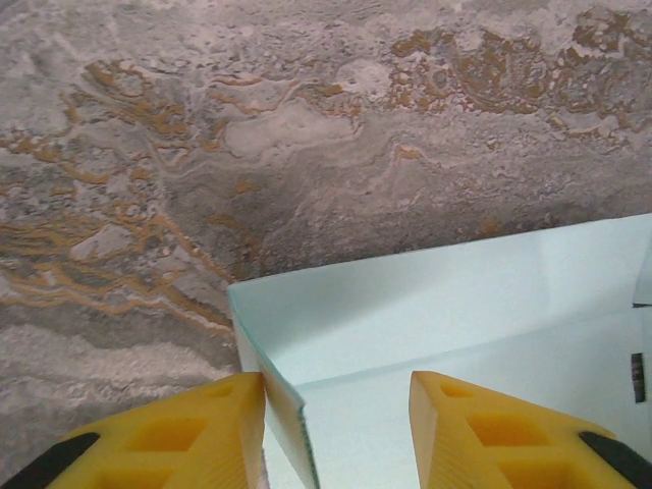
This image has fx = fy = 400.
> When you look at this photo, can you tell me which of the two, the point at column 464, row 426 or the point at column 280, row 354, is positioned farther away from the camera that took it?
The point at column 280, row 354.
> Which object, the point at column 597, row 362 or the point at column 48, row 108, has more distance to the camera?
The point at column 597, row 362.
> please estimate depth for the point at column 347, row 100
126 millimeters.
> Does the camera see the point at column 514, row 419 from a shorter distance than the point at column 412, row 217?
Yes.
> Q: distance between the point at column 412, row 217 and the point at column 48, row 108?
112 millimeters.
